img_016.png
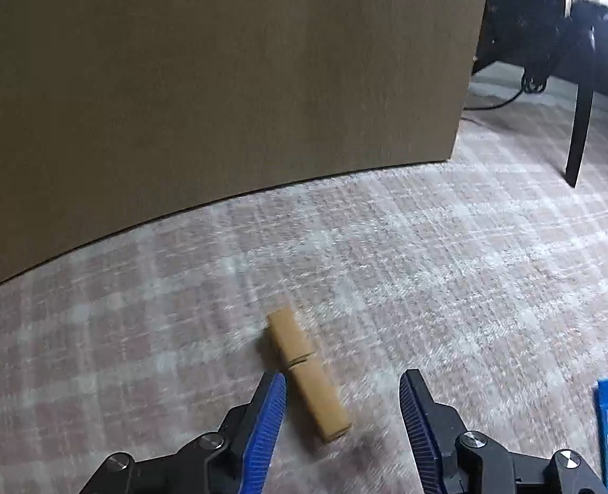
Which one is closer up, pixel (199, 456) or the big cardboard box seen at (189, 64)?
That's pixel (199, 456).
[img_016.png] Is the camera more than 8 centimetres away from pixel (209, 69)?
yes
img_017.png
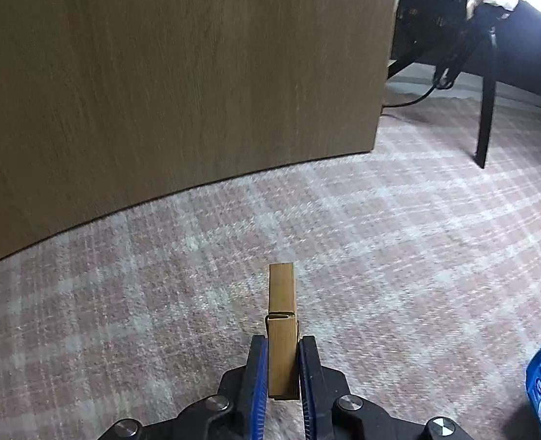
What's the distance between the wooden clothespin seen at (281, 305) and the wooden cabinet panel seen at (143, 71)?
Around 18.2 centimetres, point to point.
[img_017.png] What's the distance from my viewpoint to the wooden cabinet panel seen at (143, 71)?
It's roughly 18.2 centimetres from the lens.
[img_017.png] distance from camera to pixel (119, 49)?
About 16.3 centimetres.
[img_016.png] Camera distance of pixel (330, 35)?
I'd estimate 16.5 centimetres.
